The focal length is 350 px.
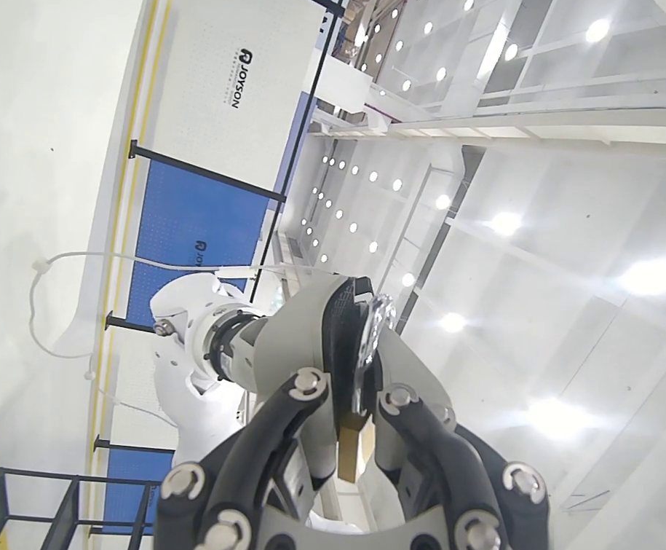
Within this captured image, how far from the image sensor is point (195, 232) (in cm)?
296.3

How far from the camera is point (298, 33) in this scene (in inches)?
97.00

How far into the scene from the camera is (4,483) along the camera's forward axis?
1.618 metres

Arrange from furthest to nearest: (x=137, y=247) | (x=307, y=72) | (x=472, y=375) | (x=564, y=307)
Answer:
1. (x=472, y=375)
2. (x=564, y=307)
3. (x=137, y=247)
4. (x=307, y=72)

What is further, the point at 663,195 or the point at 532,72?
the point at 532,72

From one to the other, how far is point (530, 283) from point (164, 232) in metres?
5.807

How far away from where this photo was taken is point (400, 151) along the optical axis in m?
8.872

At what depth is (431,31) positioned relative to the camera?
28.138 ft

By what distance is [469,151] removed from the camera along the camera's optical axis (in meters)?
7.685

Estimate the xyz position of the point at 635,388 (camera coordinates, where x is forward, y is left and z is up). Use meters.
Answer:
(4.539, -4.472, -1.653)

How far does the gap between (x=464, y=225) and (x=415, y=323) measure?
2.440 metres

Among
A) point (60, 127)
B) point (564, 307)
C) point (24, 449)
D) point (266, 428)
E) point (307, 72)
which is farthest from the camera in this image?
point (564, 307)

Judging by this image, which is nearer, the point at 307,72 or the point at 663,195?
the point at 307,72

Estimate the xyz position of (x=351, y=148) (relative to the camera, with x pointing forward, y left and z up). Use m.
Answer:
(10.611, -0.549, 3.694)

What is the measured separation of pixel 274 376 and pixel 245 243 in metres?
3.016

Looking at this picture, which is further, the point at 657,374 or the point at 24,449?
the point at 657,374

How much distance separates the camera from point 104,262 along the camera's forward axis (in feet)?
8.989

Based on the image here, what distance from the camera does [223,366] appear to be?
30.5 centimetres

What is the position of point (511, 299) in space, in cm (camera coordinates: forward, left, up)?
(621.6, -332.0, -44.6)

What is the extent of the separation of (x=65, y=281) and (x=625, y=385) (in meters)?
6.520

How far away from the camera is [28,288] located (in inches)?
15.22

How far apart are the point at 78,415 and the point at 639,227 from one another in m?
7.369

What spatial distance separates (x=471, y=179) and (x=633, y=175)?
3.052 meters
